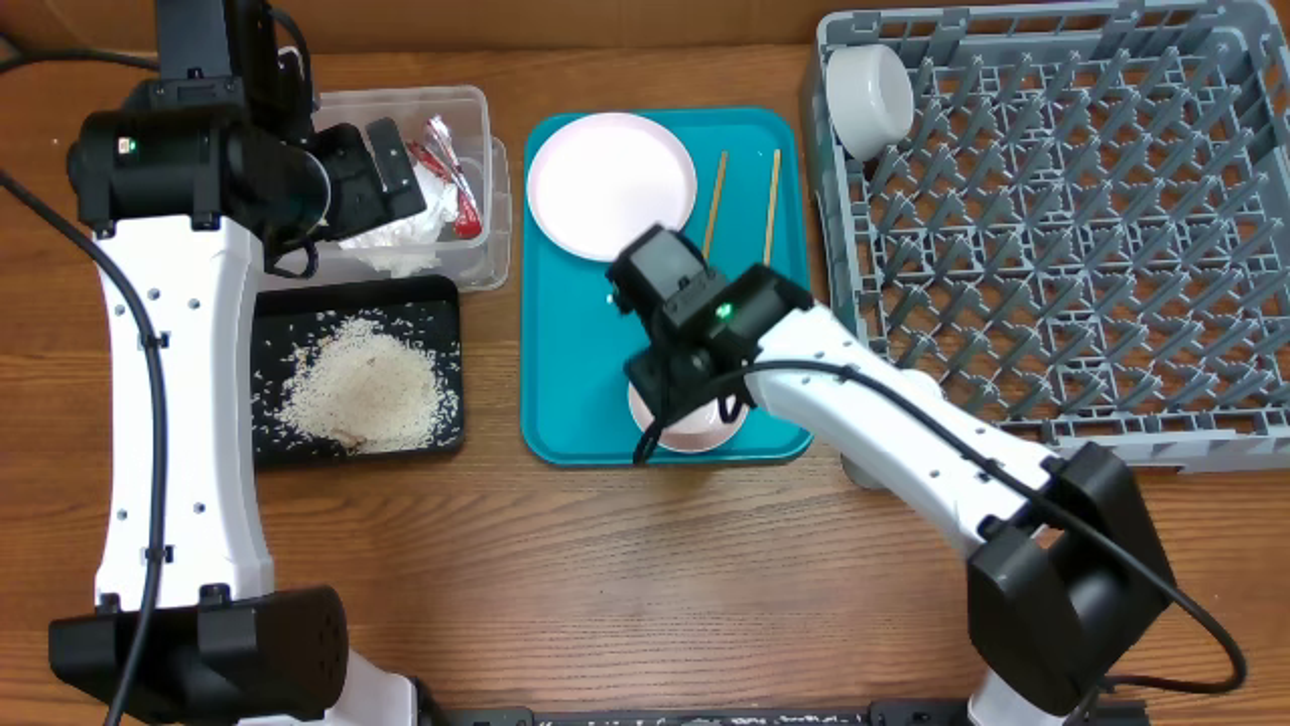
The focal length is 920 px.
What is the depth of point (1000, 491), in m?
0.452
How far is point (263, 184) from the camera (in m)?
0.460
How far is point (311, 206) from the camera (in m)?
0.566
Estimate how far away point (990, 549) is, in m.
0.434
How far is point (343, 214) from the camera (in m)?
0.611
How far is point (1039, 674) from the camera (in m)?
0.459
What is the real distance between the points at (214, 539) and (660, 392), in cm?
40.0
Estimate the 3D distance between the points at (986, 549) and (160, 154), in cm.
42.9
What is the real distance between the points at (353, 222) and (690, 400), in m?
0.295
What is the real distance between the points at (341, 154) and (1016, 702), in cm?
56.3
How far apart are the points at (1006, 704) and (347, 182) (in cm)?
55.5
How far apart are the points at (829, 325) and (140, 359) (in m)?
0.362
